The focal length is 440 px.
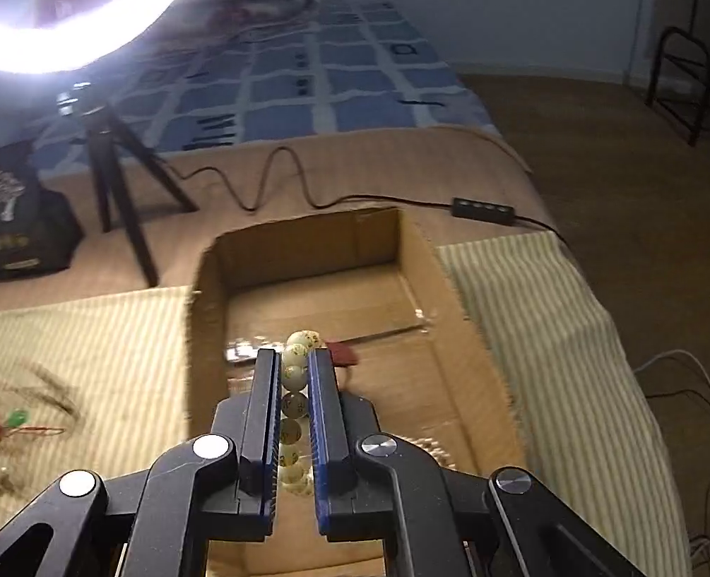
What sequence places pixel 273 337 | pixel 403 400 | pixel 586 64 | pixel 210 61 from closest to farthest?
pixel 403 400
pixel 273 337
pixel 210 61
pixel 586 64

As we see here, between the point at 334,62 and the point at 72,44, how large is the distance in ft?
2.170

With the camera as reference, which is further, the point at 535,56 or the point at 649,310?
the point at 535,56

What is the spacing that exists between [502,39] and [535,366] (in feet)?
5.288

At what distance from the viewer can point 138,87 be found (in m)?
0.804

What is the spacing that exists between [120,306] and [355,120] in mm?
437

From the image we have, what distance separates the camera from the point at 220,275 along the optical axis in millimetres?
350

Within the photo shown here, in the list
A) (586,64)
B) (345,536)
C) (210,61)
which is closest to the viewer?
(345,536)

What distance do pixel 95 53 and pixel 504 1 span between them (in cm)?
161.3

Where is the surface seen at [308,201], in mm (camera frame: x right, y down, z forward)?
(-51, -95, 469)

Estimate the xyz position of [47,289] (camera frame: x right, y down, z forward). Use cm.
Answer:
(-33.1, 0.8, 38.7)

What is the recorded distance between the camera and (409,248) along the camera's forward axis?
35.7 cm

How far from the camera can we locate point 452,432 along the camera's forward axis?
0.281 metres

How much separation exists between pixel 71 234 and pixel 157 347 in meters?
0.208

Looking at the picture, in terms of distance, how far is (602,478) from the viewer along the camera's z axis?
25.4 centimetres

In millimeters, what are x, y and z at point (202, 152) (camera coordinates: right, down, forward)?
(-209, -187, 553)

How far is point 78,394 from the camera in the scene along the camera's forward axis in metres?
0.303

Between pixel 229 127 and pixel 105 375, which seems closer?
pixel 105 375

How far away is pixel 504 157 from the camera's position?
0.533m

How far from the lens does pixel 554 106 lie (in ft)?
4.501

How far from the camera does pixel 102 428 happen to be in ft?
0.933

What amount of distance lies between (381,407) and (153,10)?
1.142 ft
